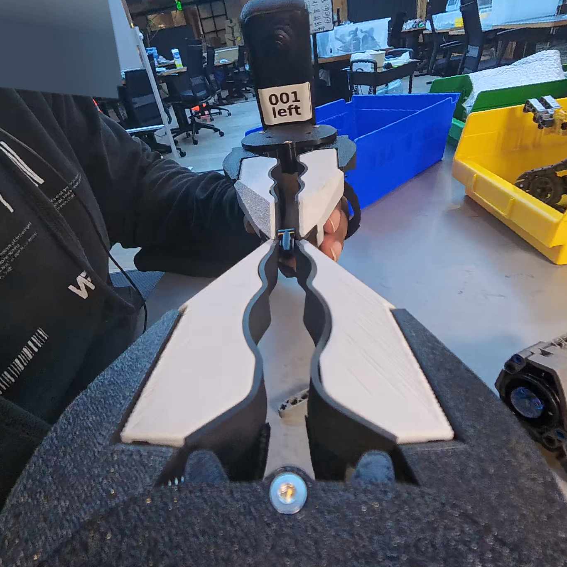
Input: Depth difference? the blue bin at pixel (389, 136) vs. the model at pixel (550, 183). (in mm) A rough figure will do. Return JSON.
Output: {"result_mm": 67}
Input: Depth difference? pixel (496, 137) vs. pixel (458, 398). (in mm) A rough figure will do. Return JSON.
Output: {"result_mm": 346}
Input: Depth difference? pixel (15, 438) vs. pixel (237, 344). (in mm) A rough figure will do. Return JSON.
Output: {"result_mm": 109}
